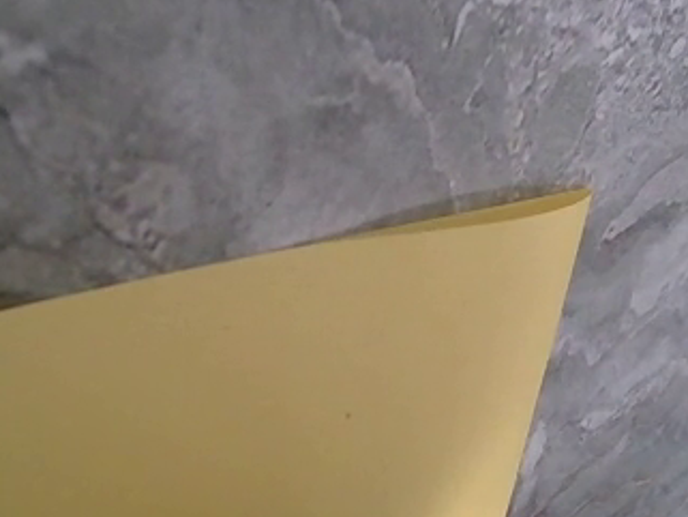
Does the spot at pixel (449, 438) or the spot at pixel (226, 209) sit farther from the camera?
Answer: spot at pixel (449, 438)
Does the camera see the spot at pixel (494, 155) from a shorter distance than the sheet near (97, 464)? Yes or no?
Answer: no
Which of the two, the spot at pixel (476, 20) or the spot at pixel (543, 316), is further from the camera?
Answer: spot at pixel (543, 316)
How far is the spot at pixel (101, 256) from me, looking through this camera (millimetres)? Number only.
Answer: 55
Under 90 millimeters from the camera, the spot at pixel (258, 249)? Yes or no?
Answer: yes
